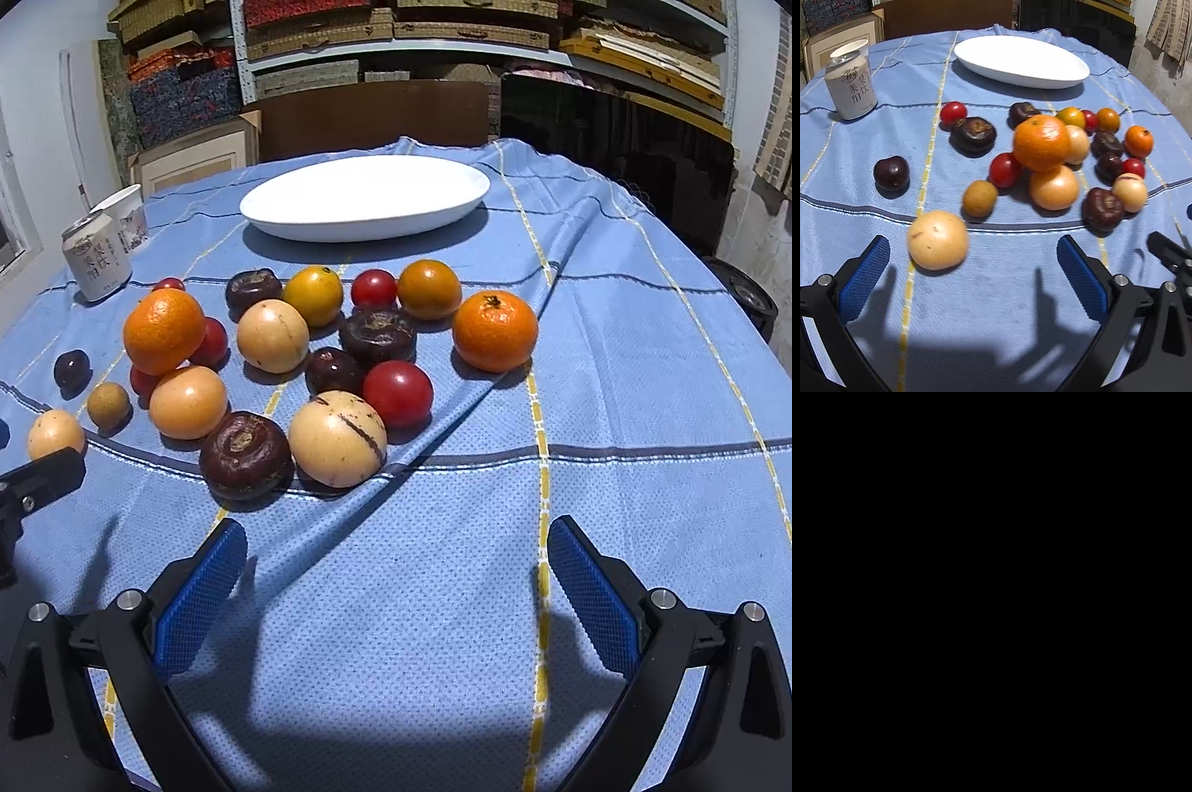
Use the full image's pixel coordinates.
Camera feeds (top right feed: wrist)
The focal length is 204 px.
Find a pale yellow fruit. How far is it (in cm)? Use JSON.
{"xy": [938, 239], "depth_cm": 12.2}
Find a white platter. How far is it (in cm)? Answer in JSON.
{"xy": [1022, 62], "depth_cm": 35.9}
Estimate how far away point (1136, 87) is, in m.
0.335
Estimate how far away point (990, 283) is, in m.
0.132
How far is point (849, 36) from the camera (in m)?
0.893
